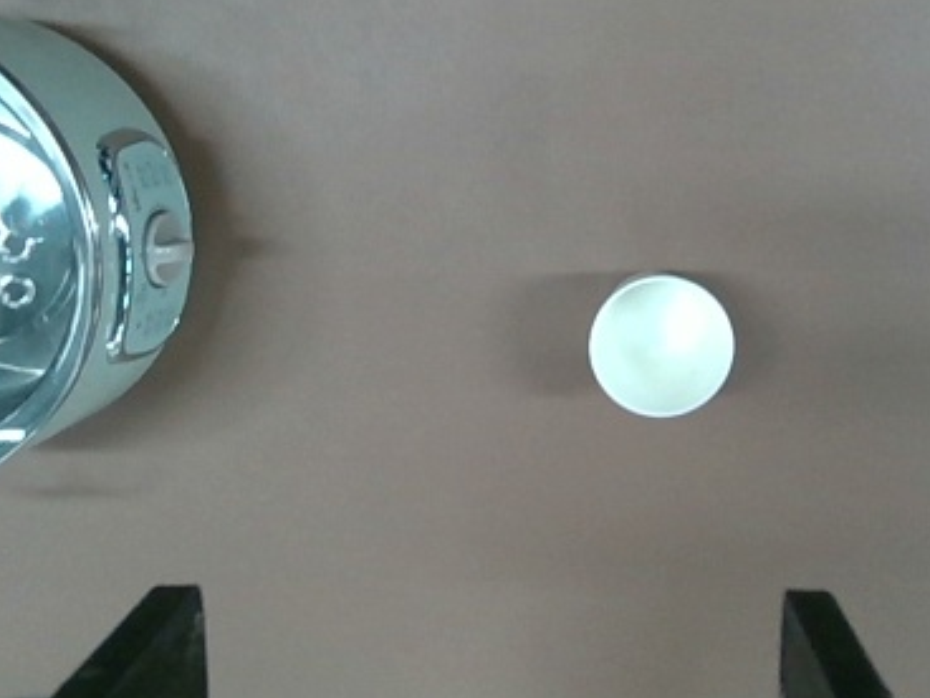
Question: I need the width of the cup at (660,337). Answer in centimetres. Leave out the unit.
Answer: 7.8

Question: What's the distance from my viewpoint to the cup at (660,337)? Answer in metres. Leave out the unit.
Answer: 0.539

